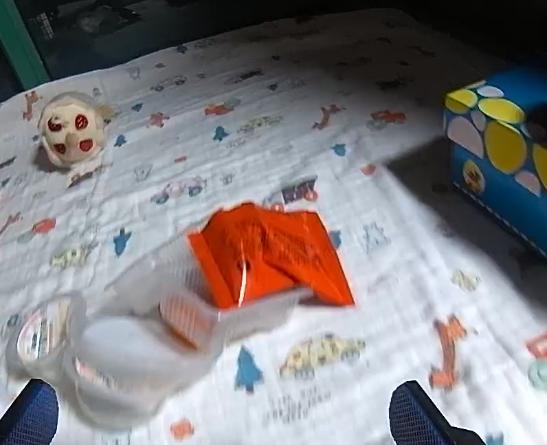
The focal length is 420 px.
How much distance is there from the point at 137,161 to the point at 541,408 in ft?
1.403

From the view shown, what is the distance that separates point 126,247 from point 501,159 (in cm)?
29.4

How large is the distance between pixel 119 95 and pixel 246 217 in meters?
0.450

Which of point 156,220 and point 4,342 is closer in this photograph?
point 4,342

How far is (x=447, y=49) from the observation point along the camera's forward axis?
0.542 m

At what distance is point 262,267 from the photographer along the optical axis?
0.242m

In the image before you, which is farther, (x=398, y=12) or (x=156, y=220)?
(x=398, y=12)

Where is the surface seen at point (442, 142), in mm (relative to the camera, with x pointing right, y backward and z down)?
(159, -371, -77)

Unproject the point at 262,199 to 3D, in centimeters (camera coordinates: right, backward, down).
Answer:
(-0.9, -35.5, -2.0)

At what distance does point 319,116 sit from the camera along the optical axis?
441 millimetres

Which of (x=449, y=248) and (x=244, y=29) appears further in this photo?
(x=244, y=29)

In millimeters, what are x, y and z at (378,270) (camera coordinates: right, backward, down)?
(71, -278, 31)

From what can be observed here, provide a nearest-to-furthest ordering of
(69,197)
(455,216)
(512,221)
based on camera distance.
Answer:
(512,221), (455,216), (69,197)

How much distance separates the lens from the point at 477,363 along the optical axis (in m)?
0.211

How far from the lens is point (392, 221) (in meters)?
0.309

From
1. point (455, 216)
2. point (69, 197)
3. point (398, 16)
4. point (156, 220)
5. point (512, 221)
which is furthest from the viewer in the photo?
point (398, 16)

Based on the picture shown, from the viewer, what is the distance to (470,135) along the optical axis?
265mm

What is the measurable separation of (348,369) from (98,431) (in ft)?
0.507

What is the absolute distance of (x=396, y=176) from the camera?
346mm

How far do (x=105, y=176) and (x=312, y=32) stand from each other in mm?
394

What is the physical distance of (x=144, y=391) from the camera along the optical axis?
194 mm

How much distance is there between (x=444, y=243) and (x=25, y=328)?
30.2 centimetres

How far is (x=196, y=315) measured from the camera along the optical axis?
216 mm
